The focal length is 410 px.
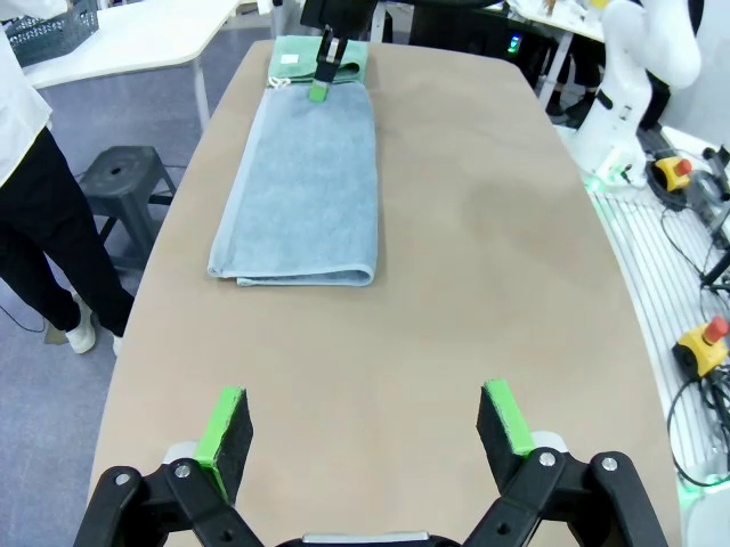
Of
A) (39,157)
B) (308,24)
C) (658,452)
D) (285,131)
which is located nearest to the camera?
(658,452)

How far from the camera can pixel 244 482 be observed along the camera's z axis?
1.037ft

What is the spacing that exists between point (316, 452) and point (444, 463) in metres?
0.113

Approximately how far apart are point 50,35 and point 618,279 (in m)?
1.393

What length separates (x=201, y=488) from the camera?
0.082 m

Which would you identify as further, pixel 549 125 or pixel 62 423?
pixel 62 423

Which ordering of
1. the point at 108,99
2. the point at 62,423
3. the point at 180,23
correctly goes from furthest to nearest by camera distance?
the point at 108,99, the point at 62,423, the point at 180,23

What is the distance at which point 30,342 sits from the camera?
1242 mm

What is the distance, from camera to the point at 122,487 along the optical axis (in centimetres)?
7.8

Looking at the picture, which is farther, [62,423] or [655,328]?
[62,423]

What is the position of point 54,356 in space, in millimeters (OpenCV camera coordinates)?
(-1159, 281, 1229)

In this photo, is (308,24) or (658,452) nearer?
(658,452)

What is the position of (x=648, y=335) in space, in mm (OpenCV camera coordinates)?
(495, 94, 597)

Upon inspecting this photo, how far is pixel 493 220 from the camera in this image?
51.6 cm

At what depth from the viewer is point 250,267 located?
44.3 cm

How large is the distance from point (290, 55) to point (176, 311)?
1.795 feet

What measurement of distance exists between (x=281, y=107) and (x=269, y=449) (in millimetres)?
504

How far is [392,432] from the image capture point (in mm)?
354

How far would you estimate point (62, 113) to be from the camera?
83.44 inches

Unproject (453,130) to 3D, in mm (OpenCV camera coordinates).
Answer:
(145, -244, 629)

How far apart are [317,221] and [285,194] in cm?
6.3

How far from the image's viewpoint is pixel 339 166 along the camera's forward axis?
530 mm

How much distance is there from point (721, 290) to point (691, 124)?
203.0cm
